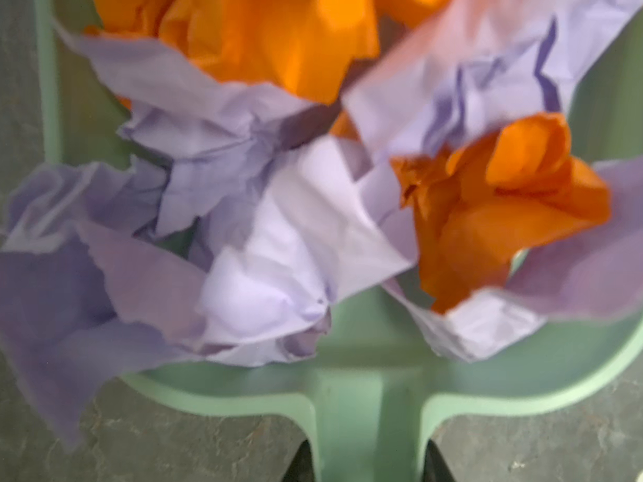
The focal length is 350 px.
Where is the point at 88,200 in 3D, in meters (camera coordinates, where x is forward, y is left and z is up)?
(0.082, 0.048, 0.008)

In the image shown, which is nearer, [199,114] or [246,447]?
[199,114]

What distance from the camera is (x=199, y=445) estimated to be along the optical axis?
0.415ft

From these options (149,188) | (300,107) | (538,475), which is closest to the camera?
(300,107)

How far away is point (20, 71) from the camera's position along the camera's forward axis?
108mm

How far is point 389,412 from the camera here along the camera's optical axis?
83mm

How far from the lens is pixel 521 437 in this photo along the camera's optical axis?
0.370 ft

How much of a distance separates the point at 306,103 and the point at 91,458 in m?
0.138

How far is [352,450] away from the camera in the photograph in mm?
81

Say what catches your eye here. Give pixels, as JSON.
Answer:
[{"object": "dustpan", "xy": [373, 371]}]

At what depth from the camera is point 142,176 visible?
3.60 inches

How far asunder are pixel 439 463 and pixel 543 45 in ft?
0.286

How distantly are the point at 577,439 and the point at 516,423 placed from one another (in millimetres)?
24

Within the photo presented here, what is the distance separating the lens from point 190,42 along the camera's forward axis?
7.1cm

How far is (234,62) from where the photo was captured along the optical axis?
7.0 cm

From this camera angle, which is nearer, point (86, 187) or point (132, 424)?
point (86, 187)

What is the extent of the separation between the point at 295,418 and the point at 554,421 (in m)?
0.096

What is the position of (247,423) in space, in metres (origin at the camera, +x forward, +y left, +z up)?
(0.123, 0.024, -0.059)
